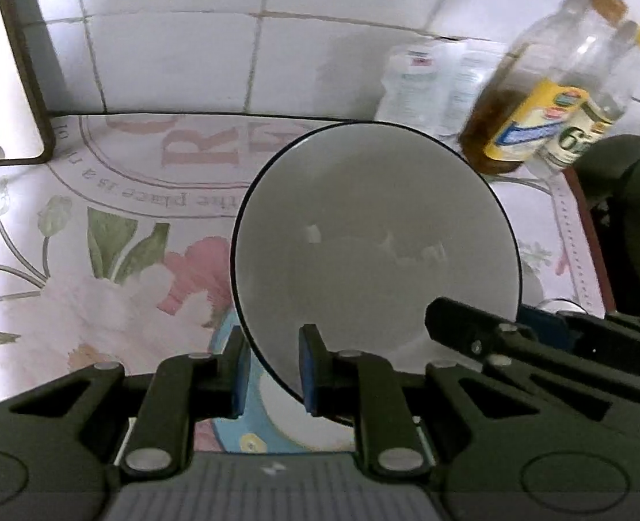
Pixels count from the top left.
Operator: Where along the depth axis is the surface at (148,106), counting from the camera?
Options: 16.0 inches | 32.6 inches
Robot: 16.0 inches
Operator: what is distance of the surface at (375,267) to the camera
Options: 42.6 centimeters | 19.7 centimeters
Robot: 19.7 centimeters
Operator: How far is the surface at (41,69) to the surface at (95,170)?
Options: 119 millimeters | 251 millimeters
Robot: 119 millimeters
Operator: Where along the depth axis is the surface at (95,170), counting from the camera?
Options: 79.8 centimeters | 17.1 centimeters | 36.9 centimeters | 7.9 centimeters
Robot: 36.9 centimeters
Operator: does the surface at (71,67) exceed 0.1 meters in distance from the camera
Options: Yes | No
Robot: Yes
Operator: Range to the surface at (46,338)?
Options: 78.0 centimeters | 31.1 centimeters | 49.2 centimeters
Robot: 31.1 centimeters
